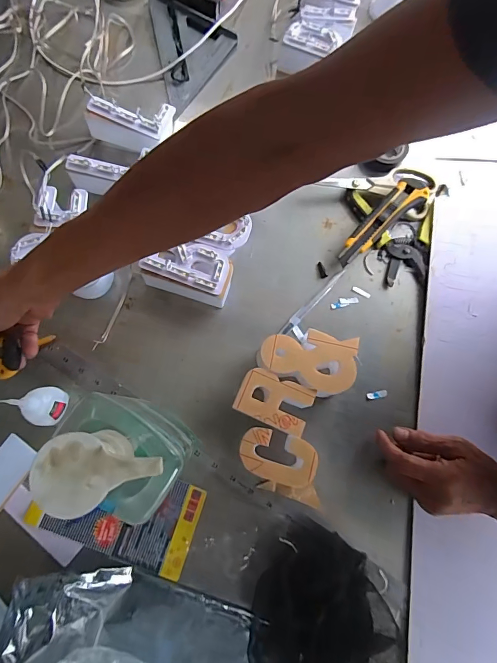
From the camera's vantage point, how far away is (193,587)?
0.413 metres

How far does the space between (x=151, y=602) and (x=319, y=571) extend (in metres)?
0.182

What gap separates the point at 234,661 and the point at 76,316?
42.3 cm

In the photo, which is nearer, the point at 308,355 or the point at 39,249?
the point at 39,249

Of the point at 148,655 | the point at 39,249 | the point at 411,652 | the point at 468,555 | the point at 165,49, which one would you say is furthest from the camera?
the point at 165,49

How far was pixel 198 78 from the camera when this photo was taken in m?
0.571

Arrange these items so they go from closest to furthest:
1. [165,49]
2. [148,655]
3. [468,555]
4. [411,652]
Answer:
[148,655] → [411,652] → [468,555] → [165,49]

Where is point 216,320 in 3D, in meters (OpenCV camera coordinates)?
(-0.047, -0.016, 0.508)

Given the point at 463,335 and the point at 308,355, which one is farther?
the point at 463,335

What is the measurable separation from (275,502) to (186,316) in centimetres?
25.4

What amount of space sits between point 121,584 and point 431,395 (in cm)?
43.3

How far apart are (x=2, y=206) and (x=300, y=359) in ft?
1.522

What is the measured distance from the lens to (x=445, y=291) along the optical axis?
1.720ft

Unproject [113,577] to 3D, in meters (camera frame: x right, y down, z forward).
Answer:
(-0.146, 0.261, 0.395)

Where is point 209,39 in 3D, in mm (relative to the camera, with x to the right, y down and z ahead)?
(-66, -471, 583)

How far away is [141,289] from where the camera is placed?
1.610 ft

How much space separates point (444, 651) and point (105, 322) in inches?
21.16

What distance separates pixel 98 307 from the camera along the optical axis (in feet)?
1.567

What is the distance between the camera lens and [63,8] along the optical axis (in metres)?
0.563

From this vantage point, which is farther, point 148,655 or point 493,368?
point 493,368

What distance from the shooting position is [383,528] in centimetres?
46.4

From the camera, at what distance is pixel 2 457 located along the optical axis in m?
0.410

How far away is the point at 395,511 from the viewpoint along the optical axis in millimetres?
469
